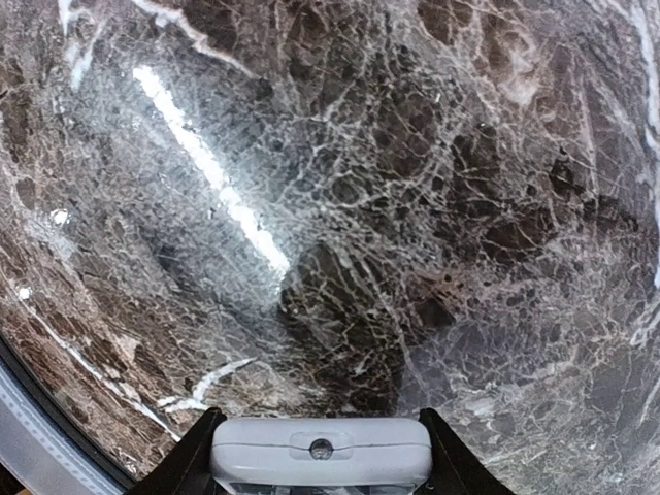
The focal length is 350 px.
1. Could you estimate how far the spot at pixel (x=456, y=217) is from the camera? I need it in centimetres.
9.3 cm
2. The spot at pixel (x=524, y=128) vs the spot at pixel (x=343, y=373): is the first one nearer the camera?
yes
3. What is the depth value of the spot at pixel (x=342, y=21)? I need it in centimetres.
7.8 cm
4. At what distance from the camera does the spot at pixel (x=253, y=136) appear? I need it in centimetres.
9.5 cm
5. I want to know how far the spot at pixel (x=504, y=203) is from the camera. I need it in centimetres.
8.8 cm
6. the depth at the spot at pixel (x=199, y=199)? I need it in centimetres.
10.5 cm
